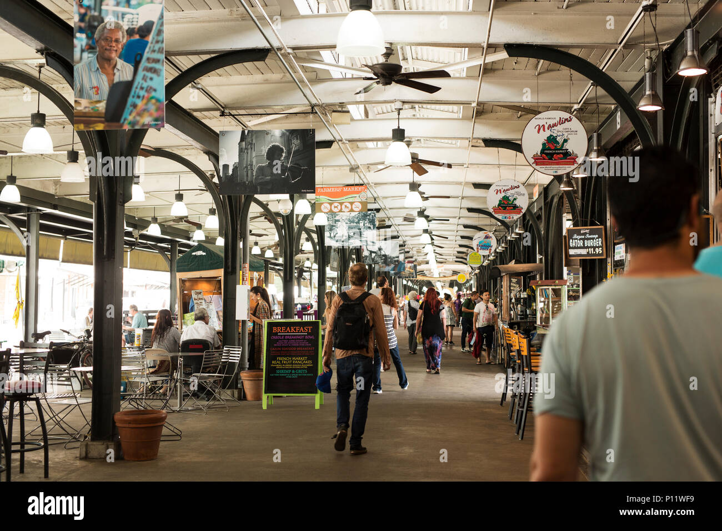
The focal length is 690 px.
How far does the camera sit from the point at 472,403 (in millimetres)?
10328

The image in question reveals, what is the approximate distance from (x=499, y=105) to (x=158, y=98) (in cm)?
664

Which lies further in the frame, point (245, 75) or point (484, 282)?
point (484, 282)

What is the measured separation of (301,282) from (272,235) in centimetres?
2577

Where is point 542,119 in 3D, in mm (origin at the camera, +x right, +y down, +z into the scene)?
(2216, -1776, 8391)

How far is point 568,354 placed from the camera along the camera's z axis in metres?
1.62

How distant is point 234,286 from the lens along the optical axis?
12094 millimetres

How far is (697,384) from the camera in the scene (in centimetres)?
157

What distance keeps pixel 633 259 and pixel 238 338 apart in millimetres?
11328

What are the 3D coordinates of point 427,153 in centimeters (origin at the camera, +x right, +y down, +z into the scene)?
(140, -238, 1456)

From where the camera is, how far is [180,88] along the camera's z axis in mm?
8078

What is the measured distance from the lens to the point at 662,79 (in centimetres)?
785

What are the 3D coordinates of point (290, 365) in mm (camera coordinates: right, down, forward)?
(-1009, 1428, 9812)

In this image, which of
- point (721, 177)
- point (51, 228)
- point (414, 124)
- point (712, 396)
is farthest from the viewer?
point (51, 228)

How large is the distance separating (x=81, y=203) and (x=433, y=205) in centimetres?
1012

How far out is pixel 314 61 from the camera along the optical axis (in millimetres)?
7883

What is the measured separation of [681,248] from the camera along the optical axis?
65.5 inches

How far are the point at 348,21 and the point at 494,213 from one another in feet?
25.5

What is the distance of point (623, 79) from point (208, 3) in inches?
221

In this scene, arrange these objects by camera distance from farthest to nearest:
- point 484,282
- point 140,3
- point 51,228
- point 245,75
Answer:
point 484,282 → point 51,228 → point 245,75 → point 140,3

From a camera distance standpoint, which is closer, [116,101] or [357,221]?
[116,101]

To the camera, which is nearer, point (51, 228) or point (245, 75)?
point (245, 75)

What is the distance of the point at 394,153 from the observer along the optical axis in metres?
8.93
